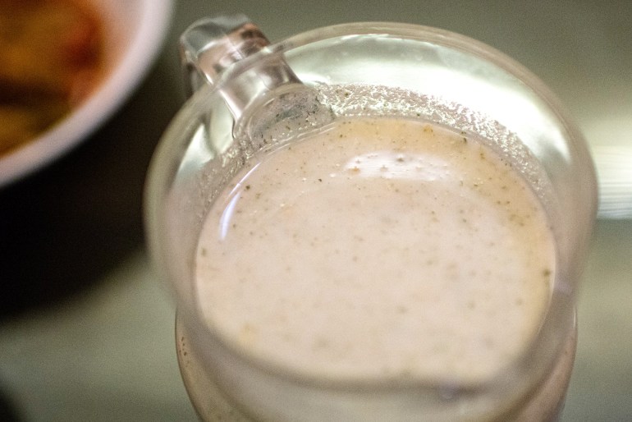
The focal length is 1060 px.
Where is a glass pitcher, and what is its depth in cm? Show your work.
Pixel: (303, 107)
Edges: (188, 101), (575, 327)
Size in pixels = √((575 - 188)² + (327 - 101)²) = 448 px
Physical size ≈ 9.2 cm
Distance = focal length · physical size / size in pixels = 1060 · 9.2 / 448 = 21.8 cm
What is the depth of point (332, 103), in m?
0.245
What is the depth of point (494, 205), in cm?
22.4
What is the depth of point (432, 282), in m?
0.209
